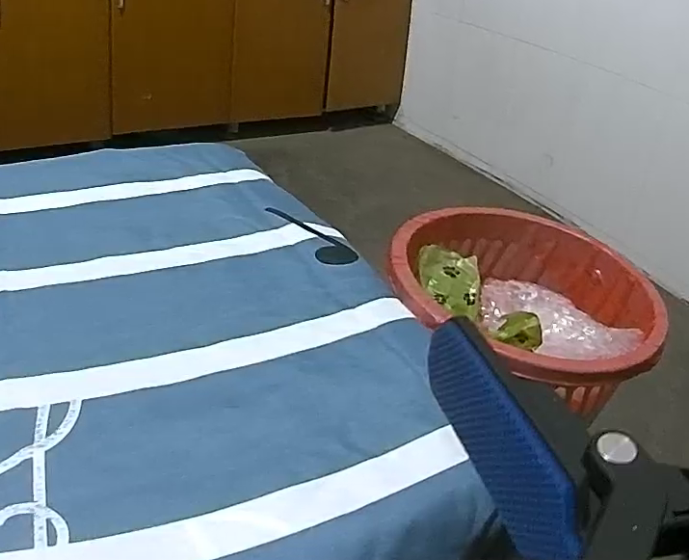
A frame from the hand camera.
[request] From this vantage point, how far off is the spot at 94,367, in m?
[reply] Close to 0.333 meters.
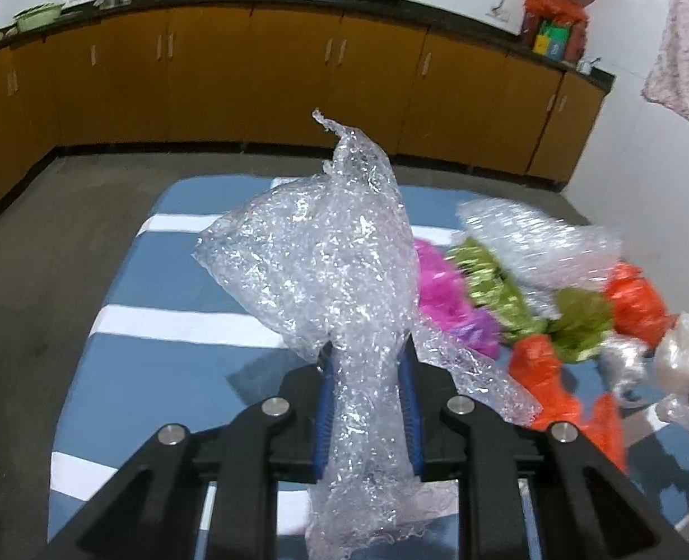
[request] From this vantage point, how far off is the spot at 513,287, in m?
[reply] Close to 0.283 meters.
